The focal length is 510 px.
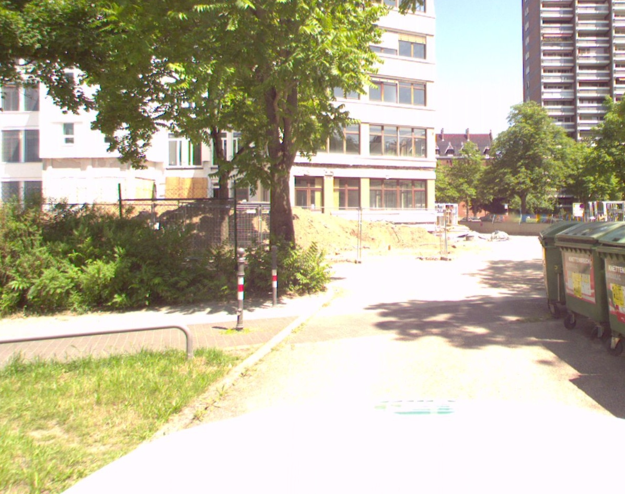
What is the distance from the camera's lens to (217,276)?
969 cm

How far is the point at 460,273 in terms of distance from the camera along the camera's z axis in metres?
13.6

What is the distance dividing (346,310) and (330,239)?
52.6 feet

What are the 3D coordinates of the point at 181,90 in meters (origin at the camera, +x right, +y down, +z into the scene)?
(-2.18, -2.71, 9.23)

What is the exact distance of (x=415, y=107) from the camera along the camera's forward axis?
3945 cm

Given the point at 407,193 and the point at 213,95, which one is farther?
the point at 407,193

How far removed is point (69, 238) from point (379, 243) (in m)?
17.3

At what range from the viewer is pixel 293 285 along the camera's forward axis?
402 inches

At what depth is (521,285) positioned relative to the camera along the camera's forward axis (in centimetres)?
1081

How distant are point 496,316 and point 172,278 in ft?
18.7

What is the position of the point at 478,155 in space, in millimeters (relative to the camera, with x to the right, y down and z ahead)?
(20253, -10827, 57883)

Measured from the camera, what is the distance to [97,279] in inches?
366

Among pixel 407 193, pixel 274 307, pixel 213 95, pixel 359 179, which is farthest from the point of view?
pixel 407 193

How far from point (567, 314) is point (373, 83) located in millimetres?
4773

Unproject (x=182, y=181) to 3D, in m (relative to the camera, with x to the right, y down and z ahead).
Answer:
(-10.10, -5.41, 43.93)

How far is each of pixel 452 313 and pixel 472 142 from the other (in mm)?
54951

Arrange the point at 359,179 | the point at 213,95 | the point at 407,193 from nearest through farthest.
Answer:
the point at 213,95
the point at 359,179
the point at 407,193

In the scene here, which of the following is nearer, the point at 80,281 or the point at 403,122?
the point at 80,281

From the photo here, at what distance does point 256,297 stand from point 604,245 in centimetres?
605

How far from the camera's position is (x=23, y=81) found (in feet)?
32.9

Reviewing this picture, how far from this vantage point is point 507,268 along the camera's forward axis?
14631 millimetres

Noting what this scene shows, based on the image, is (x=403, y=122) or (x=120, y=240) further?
(x=403, y=122)

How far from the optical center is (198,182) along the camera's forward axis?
144 ft
